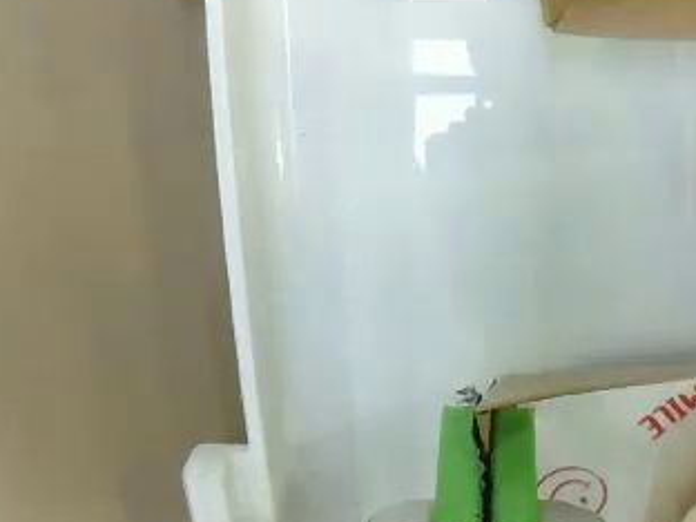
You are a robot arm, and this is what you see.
Input: Give me the range from the camera to point x=253, y=411.
Output: The depth is 17.4 cm.
Input: Checking: how far is point x=70, y=364 from my camera right now?
Output: 20.7 cm, roughly.
Input: Find the distance between point x=478, y=418 and the camera.
Output: Its depth is about 14.0 cm.
